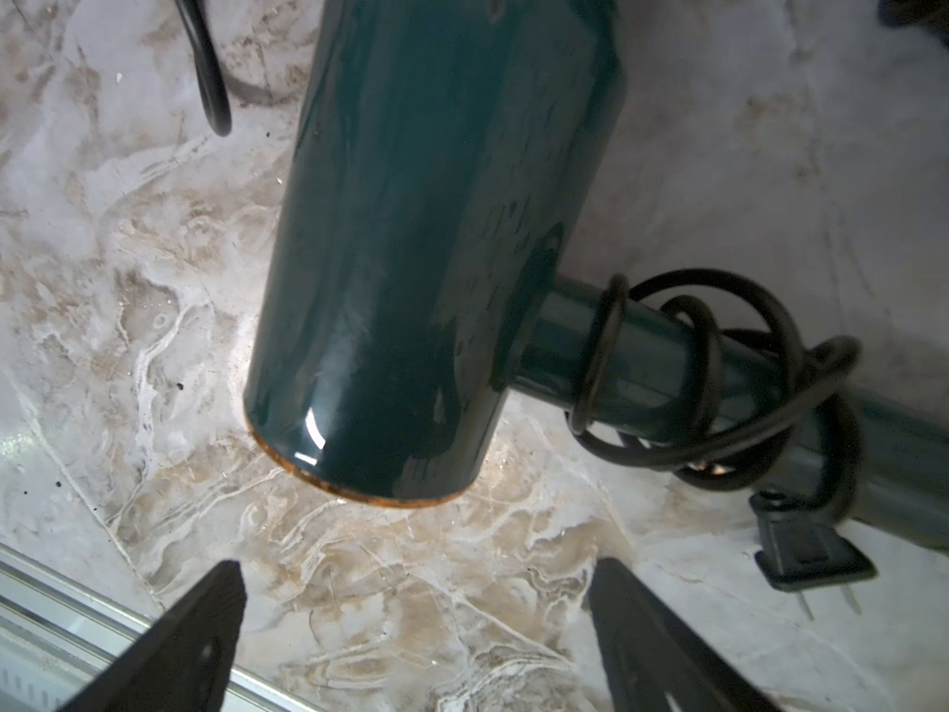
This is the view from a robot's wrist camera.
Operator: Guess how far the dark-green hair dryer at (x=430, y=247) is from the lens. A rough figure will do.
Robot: The camera is 8 cm from the dark-green hair dryer at (x=430, y=247).
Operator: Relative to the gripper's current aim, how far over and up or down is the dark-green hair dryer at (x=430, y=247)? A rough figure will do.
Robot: Translate 0 cm right and 7 cm up.
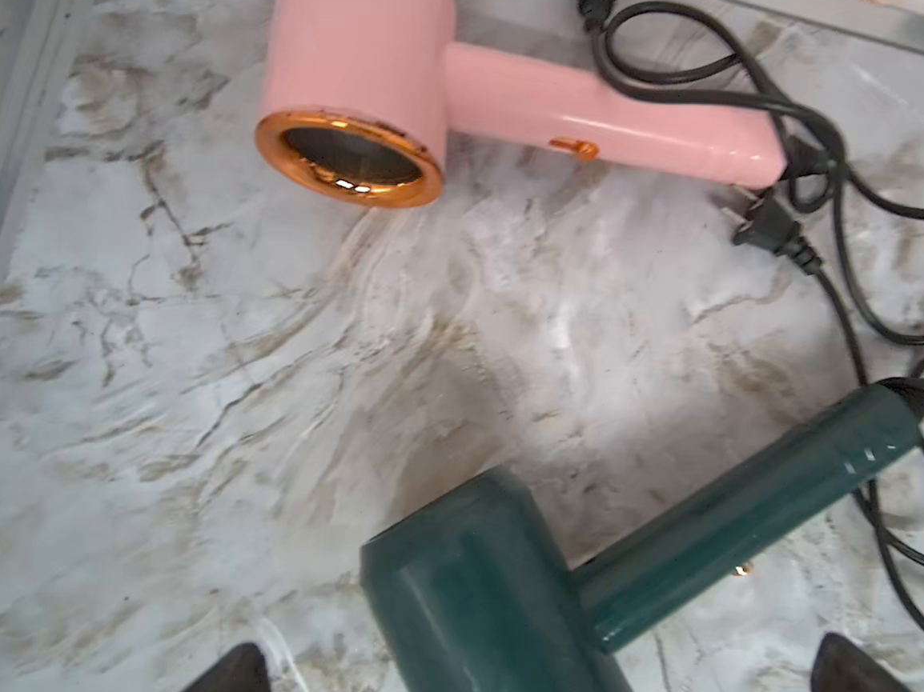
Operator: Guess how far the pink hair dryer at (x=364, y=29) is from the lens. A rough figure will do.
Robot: The camera is 20 cm from the pink hair dryer at (x=364, y=29).
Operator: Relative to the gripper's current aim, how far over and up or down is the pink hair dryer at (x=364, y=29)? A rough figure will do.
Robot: Translate 7 cm left and 10 cm up.
